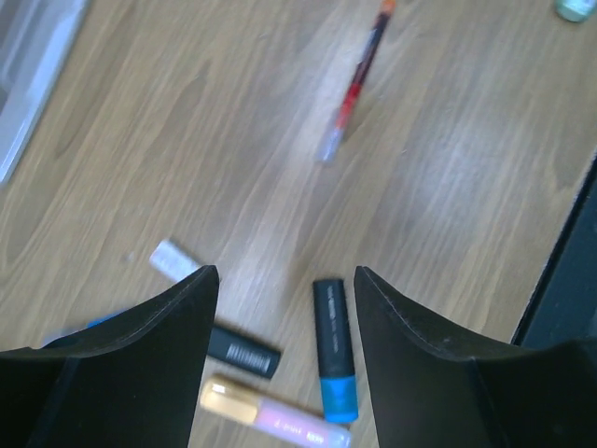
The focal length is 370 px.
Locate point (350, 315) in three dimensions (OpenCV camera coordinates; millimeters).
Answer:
(39, 68, 286)

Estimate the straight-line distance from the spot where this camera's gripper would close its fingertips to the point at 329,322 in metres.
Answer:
0.14

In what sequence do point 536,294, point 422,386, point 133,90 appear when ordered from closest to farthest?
1. point 422,386
2. point 536,294
3. point 133,90

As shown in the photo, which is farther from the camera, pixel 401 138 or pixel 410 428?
pixel 401 138

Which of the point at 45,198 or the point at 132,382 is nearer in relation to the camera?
the point at 132,382

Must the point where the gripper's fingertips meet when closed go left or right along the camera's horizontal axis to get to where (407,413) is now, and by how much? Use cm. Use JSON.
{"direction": "right", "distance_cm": 2.9}

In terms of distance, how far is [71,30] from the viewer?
0.30 meters

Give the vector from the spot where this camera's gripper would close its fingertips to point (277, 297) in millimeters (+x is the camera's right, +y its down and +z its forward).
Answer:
(-12, 36, 140)

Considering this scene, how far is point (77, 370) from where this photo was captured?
57mm

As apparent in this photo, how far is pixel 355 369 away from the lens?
0.931 feet

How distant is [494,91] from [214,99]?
0.748 feet

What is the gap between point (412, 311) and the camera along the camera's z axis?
96mm

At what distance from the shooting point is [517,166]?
28.8 centimetres

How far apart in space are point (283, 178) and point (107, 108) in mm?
159

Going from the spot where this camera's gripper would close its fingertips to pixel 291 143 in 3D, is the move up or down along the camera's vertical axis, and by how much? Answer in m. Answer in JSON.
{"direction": "up", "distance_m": 0.088}

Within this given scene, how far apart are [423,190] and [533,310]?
0.412 feet

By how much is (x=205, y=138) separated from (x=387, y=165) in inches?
5.87

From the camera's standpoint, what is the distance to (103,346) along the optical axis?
0.07 meters

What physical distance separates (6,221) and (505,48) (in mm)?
435

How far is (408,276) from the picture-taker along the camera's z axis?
286 mm

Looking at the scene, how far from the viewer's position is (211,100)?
0.30 metres

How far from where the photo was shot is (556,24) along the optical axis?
293 mm

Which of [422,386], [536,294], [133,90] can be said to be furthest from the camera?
[133,90]

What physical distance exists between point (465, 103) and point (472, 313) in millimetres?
167

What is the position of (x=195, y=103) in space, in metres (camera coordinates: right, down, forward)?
(-0.087, -0.103, 0.300)

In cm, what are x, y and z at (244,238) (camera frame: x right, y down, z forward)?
(-4.5, 0.8, 29.3)

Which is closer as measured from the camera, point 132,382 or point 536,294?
point 132,382
